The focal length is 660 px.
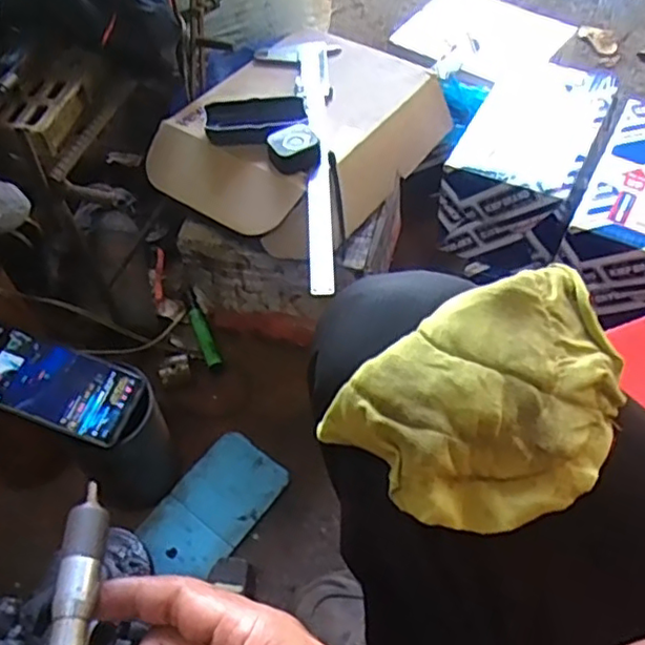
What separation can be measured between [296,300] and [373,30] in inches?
30.45

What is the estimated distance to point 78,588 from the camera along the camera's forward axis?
0.266 meters

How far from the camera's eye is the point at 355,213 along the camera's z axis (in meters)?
0.710

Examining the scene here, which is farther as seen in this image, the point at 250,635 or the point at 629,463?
the point at 629,463

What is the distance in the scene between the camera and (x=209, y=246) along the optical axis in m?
0.732

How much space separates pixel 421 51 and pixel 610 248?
57.2 cm

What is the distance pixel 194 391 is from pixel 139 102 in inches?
25.56

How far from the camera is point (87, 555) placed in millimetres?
277

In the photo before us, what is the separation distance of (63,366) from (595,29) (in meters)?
1.121

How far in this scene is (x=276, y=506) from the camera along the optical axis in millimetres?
731

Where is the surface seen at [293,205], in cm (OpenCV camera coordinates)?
(-2.9, -11.9, 66.5)

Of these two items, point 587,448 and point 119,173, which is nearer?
point 587,448

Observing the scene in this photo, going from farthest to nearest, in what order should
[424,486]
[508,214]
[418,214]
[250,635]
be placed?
1. [418,214]
2. [508,214]
3. [424,486]
4. [250,635]

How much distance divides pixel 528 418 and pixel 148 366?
1.948 ft

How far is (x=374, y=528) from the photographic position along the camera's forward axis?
0.344 m

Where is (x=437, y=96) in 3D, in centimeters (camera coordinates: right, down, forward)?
(13.8, -27.2, 78.9)

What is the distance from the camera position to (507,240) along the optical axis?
71.0cm

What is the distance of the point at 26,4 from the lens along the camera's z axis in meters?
0.593

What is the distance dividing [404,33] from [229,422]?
2.198 ft

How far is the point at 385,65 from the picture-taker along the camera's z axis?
80.1 cm

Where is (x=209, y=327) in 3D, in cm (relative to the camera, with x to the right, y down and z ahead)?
(-14.5, 0.6, 84.4)

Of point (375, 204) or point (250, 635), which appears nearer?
point (250, 635)

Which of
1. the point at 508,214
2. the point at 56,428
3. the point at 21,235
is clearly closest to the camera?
the point at 56,428
